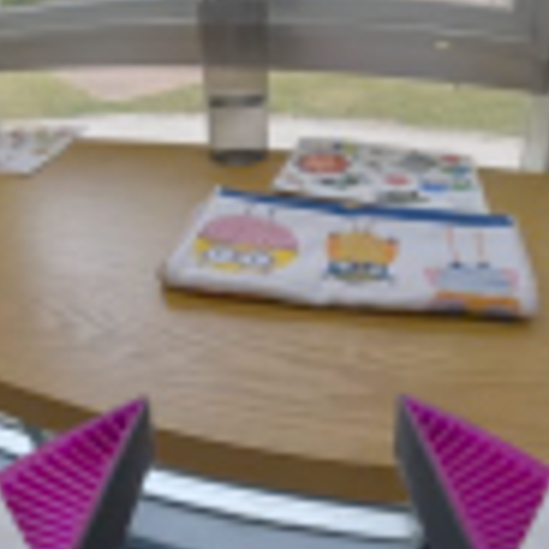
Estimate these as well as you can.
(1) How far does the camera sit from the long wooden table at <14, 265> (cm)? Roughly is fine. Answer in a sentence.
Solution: The long wooden table at <14, 265> appears at a camera distance of 40cm.
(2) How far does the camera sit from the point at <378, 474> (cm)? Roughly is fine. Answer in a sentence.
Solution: The point at <378, 474> appears at a camera distance of 25cm.
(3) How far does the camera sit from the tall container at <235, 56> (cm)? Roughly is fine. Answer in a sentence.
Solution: The tall container at <235, 56> appears at a camera distance of 48cm.
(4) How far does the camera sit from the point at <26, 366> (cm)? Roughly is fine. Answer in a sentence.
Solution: The point at <26, 366> appears at a camera distance of 30cm.
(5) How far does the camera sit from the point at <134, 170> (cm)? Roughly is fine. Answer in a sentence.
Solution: The point at <134, 170> appears at a camera distance of 55cm.
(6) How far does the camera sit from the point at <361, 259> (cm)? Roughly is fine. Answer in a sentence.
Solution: The point at <361, 259> appears at a camera distance of 38cm.
